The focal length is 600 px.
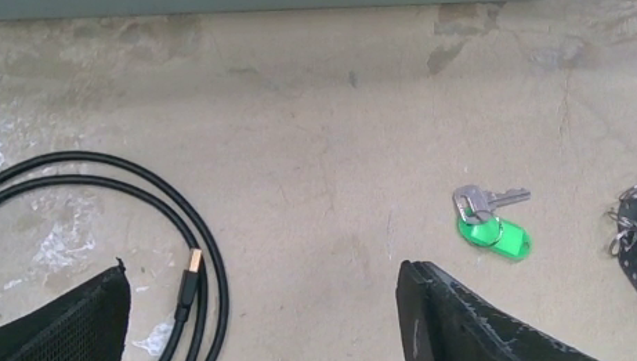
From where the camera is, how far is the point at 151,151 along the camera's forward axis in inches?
13.52

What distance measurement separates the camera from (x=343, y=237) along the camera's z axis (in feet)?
1.166

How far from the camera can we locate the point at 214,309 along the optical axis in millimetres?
330

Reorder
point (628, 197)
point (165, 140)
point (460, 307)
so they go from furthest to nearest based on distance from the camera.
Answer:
point (628, 197) → point (165, 140) → point (460, 307)

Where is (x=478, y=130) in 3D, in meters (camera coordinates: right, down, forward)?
(0.104, -0.033, 0.390)

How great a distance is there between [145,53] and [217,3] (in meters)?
0.053

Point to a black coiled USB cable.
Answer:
(54,252)

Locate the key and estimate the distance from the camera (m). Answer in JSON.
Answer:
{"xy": [477, 204], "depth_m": 0.374}

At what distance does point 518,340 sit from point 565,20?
1.250 ft

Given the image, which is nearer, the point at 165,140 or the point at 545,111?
the point at 165,140

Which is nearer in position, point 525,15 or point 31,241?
point 31,241

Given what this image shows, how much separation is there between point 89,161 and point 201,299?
0.101 metres

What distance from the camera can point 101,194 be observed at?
1.089 feet

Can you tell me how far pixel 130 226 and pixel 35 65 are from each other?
0.363ft

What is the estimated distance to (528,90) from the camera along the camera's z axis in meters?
0.404

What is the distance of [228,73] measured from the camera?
0.364m

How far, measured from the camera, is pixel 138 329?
320 millimetres

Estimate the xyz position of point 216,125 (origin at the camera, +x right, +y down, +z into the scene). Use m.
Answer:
(-0.062, -0.033, 0.355)

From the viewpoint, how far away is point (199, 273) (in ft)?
1.077
